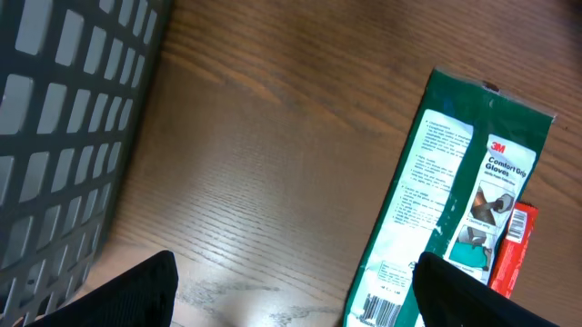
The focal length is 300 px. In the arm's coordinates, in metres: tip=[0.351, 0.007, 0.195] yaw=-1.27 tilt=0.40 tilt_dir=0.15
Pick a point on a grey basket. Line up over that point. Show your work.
Grey basket: at (79, 44)
Where the gripper would land: (279, 184)
Gap right in the image ≈ -0.107 m
Gap up in the image ≈ 0.091 m
Image right, in the arm's axes = (cos(yaw), sin(yaw)) = (cos(-1.27), sin(-1.27)) = (0.296, -0.955)
Image up, in the arm's axes = (-sin(yaw), cos(yaw)) = (0.955, 0.296)
Move = gap right × image right + gap up × image up = -0.107 × (0.296, -0.955) + 0.091 × (0.955, 0.296) = (0.055, 0.129) m
Goal = tip + move = (0.351, 0.007) + (0.055, 0.129) = (0.406, 0.136) m
Distance to move = √(0.055² + 0.129²) = 0.140 m
Already lined up (within 0.02 m)? 0.140 ≥ 0.02, so no
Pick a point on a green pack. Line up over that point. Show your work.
Green pack: at (469, 157)
Where the gripper would land: (279, 184)
Gap right in the image ≈ 0.187 m
Gap up in the image ≈ 0.028 m
Image right, in the arm's axes = (cos(yaw), sin(yaw)) = (cos(-1.27), sin(-1.27)) = (0.296, -0.955)
Image up, in the arm's axes = (-sin(yaw), cos(yaw)) = (0.955, 0.296)
Move = gap right × image right + gap up × image up = 0.187 × (0.296, -0.955) + 0.028 × (0.955, 0.296) = (0.082, -0.170) m
Goal = tip + move = (0.351, 0.007) + (0.082, -0.170) = (0.433, -0.163) m
Distance to move = √(0.082² + (-0.170)²) = 0.189 m
Already lined up (within 0.02 m)? 0.189 ≥ 0.02, so no
